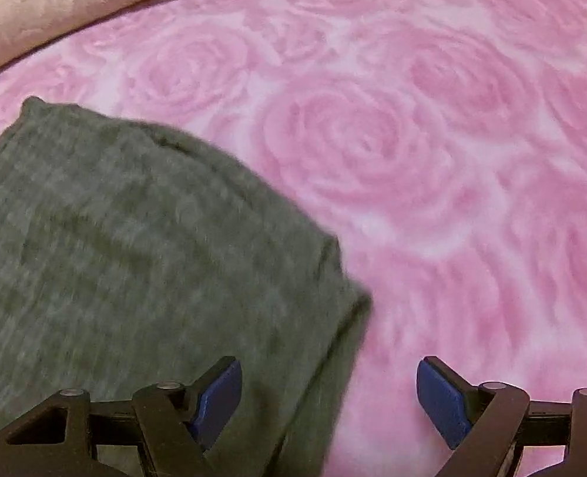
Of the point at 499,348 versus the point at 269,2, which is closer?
the point at 499,348

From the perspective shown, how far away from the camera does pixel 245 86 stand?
312 millimetres

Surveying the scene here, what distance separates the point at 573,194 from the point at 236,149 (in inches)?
8.61

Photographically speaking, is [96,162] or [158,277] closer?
[158,277]

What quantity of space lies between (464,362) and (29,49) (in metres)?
0.512

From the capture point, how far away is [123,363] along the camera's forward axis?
8.37 inches

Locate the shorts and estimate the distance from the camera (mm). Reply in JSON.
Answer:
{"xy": [103, 259], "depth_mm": 244}

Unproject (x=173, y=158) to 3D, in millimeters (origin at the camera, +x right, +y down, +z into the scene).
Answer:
(-75, -50, 261)

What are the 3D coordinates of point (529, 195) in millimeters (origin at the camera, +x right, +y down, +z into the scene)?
(140, -27, 235)

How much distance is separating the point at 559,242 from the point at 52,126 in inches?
15.21

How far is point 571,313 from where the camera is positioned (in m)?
0.198

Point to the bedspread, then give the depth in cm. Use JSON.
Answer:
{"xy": [502, 159], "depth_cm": 25.0}

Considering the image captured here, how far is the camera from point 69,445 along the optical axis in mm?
65

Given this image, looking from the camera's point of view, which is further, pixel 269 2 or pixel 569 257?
pixel 269 2

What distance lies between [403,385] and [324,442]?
0.154 feet

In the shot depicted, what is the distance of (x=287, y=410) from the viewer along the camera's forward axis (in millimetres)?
188

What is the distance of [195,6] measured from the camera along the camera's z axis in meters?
0.379

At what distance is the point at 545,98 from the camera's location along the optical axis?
0.888 ft

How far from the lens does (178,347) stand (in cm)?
21.1
